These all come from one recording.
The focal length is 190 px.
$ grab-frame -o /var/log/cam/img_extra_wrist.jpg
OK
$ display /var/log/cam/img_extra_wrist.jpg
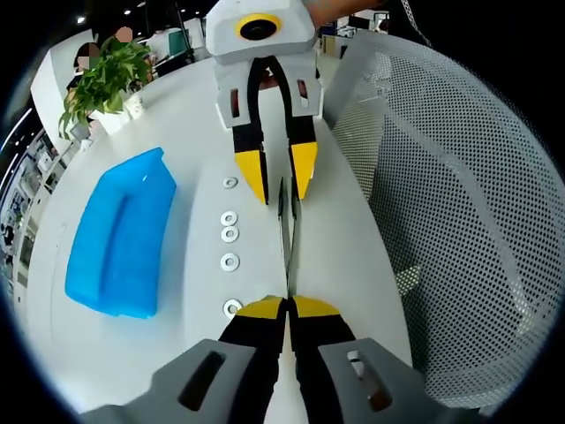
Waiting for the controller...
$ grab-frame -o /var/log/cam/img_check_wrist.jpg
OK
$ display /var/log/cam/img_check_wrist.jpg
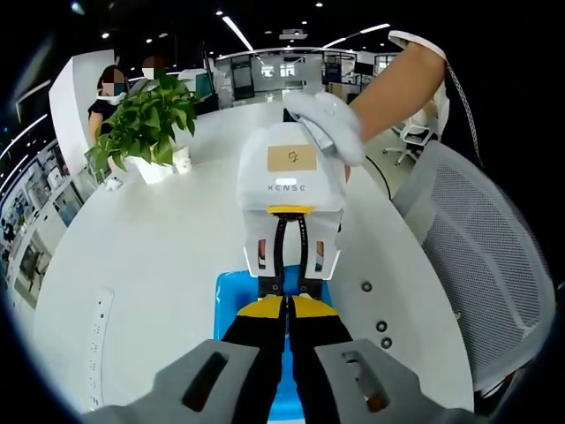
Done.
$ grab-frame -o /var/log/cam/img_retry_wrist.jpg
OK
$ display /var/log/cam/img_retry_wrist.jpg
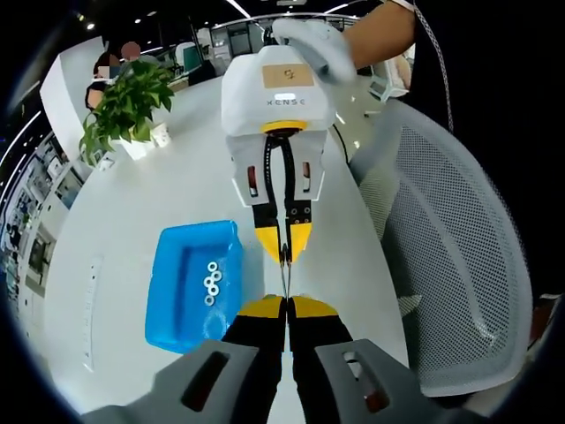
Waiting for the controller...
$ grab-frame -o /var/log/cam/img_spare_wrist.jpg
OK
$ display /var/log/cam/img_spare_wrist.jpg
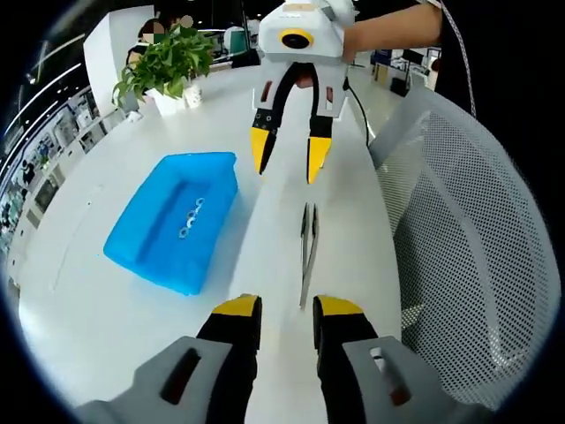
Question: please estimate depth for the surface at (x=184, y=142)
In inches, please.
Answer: 13.8 in

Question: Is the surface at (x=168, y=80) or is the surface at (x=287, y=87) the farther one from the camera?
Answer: the surface at (x=168, y=80)

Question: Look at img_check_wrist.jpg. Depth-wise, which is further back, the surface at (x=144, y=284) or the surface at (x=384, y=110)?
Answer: the surface at (x=144, y=284)

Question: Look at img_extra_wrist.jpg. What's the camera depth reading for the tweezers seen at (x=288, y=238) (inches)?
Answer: 5.9 in

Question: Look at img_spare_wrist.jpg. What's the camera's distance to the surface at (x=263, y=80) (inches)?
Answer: 6.2 in

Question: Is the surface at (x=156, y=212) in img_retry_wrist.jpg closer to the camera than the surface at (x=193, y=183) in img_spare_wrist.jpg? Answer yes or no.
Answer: no

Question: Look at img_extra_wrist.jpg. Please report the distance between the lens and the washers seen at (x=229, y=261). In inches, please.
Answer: 5.6 in

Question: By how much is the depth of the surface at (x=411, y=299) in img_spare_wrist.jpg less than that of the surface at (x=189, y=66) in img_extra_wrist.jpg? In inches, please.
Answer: 31.8 in

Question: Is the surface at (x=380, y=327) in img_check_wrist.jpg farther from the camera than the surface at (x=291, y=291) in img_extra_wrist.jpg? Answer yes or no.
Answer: yes

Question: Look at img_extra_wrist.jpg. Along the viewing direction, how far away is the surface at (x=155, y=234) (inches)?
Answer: 5.6 in

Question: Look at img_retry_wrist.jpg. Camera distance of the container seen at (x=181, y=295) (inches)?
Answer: 8.6 in

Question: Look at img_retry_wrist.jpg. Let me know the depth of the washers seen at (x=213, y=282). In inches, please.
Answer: 9.0 in

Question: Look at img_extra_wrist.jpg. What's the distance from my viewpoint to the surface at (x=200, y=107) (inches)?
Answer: 12.9 in

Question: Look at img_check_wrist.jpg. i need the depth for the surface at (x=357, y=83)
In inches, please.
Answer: 145.6 in

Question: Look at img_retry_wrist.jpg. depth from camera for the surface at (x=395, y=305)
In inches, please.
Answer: 7.4 in

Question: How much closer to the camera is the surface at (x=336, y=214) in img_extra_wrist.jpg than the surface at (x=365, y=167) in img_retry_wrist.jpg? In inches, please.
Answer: 7.0 in

